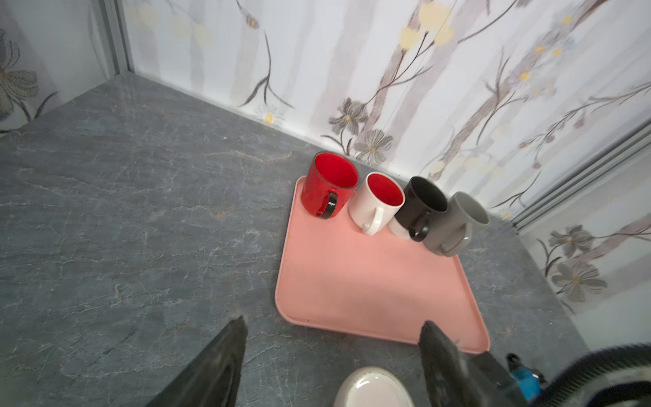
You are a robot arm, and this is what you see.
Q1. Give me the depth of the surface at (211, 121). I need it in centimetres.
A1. 47.5

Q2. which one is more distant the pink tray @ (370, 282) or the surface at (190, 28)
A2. surface at (190, 28)

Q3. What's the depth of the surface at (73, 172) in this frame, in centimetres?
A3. 30.5

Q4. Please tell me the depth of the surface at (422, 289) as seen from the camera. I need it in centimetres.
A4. 41.8

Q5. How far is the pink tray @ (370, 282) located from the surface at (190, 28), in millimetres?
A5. 578

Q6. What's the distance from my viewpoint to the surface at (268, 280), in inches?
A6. 12.5

